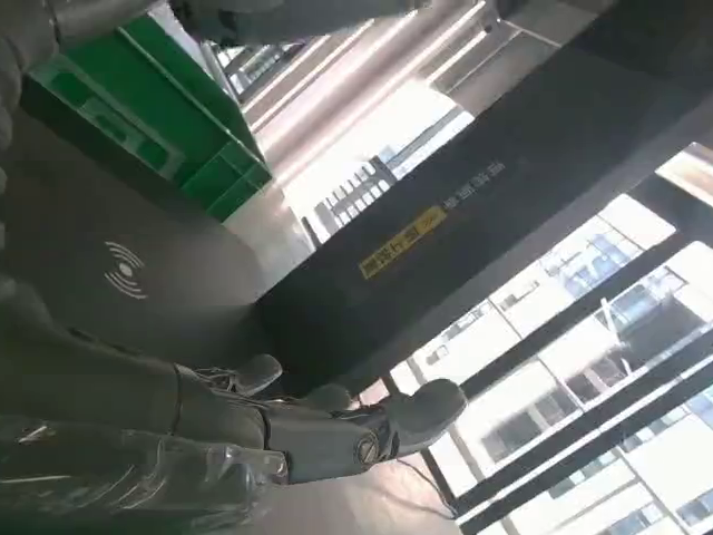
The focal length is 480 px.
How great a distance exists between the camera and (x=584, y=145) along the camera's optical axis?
0.394 meters

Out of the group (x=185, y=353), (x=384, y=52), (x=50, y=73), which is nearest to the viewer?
(x=185, y=353)

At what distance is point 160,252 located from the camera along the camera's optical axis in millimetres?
413

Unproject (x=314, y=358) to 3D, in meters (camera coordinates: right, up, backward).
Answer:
(-0.038, -0.082, -0.432)

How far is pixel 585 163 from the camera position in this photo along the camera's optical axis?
1.267 ft

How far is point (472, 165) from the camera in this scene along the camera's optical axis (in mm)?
443

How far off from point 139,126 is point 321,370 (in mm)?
359

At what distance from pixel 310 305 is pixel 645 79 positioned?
342 mm

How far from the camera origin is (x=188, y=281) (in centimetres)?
42.5

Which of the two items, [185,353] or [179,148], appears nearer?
[185,353]

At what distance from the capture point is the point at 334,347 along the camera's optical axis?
428mm

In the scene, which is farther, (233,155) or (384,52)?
(384,52)

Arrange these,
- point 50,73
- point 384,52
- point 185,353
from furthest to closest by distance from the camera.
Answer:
point 384,52, point 50,73, point 185,353

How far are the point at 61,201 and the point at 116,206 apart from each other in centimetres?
6.9

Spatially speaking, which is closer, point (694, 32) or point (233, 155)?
point (694, 32)

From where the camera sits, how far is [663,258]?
2749 millimetres

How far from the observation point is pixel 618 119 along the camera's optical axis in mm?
389

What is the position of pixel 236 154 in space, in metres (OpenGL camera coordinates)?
(-0.153, 0.144, -0.607)

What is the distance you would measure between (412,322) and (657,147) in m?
0.228

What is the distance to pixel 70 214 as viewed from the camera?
32.5 cm

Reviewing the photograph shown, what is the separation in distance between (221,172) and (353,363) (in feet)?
1.106

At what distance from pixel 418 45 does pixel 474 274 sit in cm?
374.7

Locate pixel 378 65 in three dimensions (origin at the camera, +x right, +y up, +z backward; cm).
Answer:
(16.5, 160.1, -382.7)
